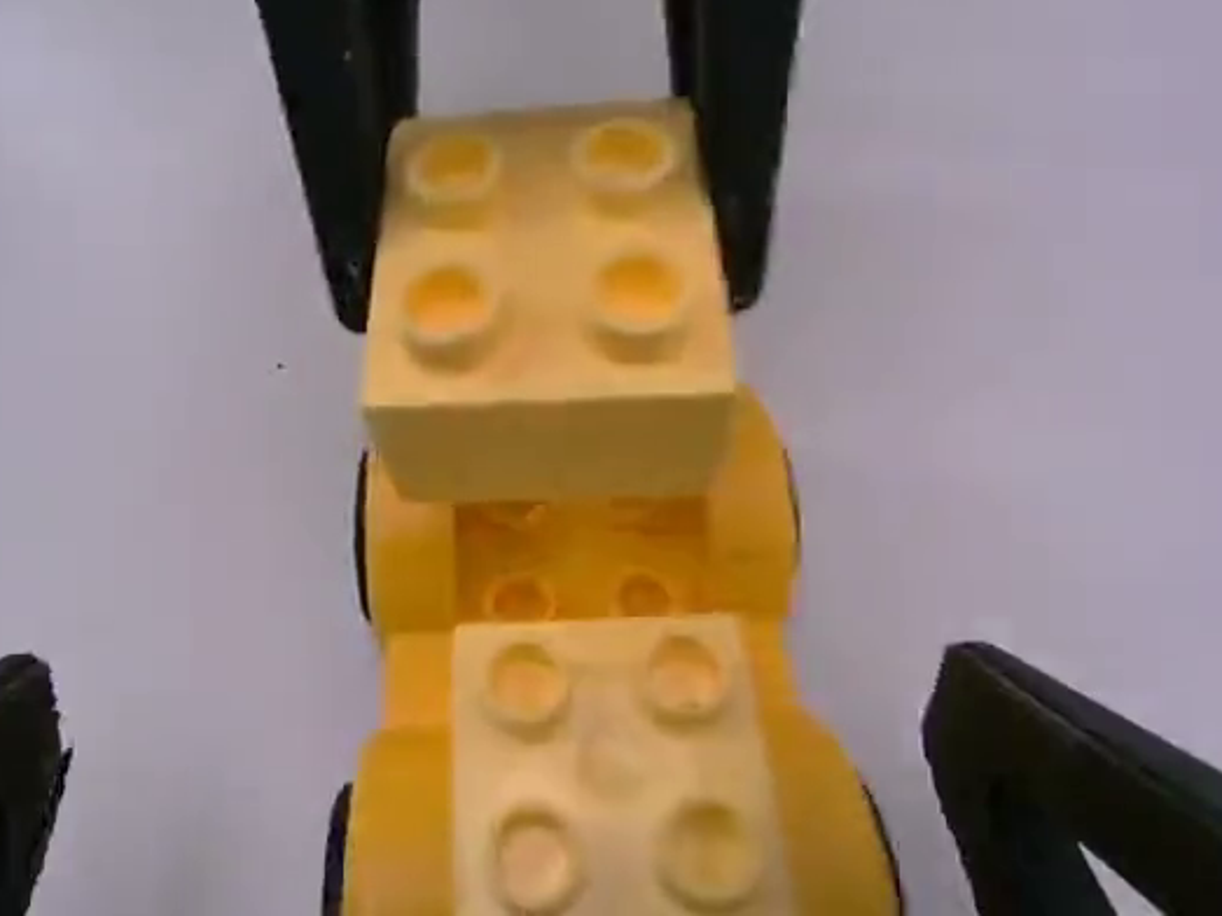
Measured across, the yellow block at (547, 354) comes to thirty-three millimetres.
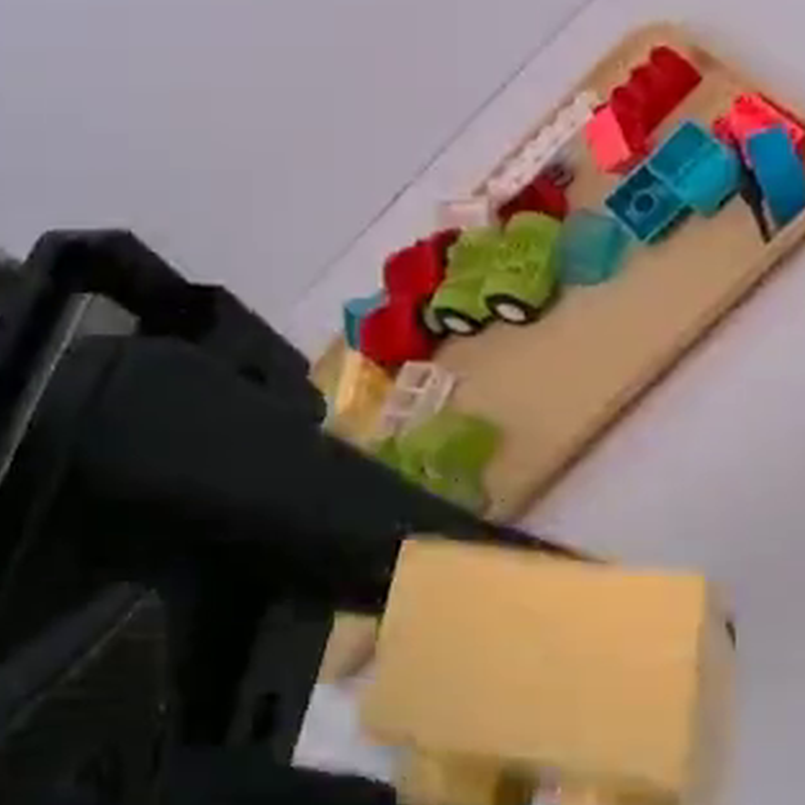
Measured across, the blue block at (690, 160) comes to thirty-three millimetres.
